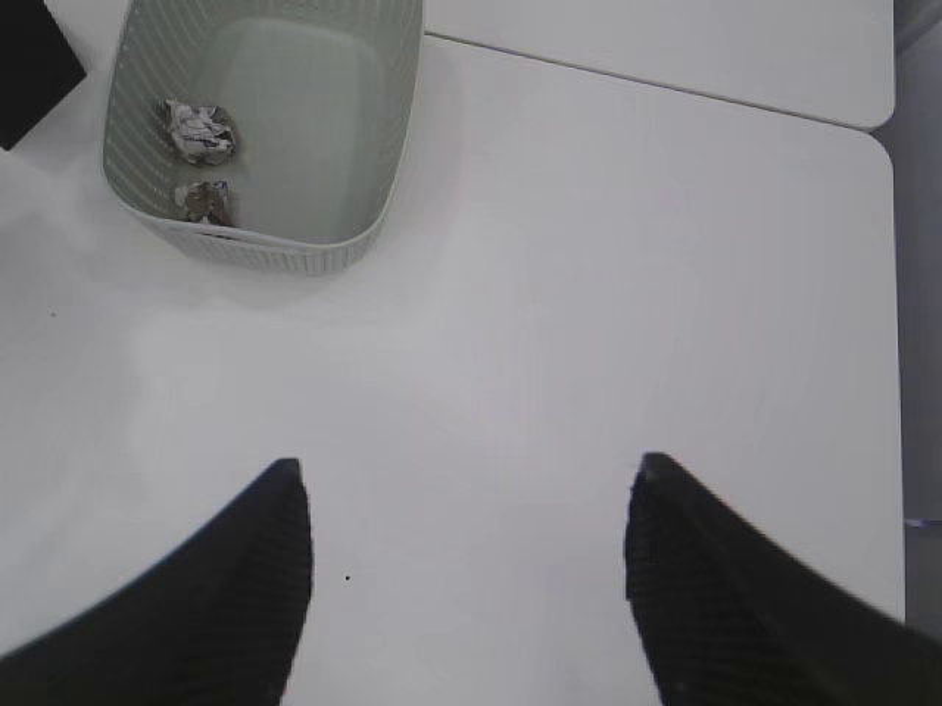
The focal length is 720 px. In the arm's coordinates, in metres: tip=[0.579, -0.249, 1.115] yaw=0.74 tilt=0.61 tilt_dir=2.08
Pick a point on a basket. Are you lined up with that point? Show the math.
Basket: pixel (312, 77)
Where the gripper would land, going straight down: (374, 453)
Offset right in the image ≈ -0.043 m
Offset up in the image ≈ 0.256 m
Image right, in the arm's axes = (cos(yaw), sin(yaw)) = (cos(0.74), sin(0.74)) = (0.738, 0.674)
Image up, in the arm's axes = (-sin(yaw), cos(yaw)) = (-0.674, 0.738)
Move = offset right · image right + offset up · image up = -0.043 · (0.738, 0.674) + 0.256 · (-0.674, 0.738) = (-0.204, 0.160) m
New position = tip + move = (0.579, -0.249) + (-0.204, 0.160) = (0.375, -0.089) m
Distance to move = √((-0.204)² + 0.160²) = 0.259 m
Lined up (within 0.02 m)? 0.259 ≥ 0.02, so no
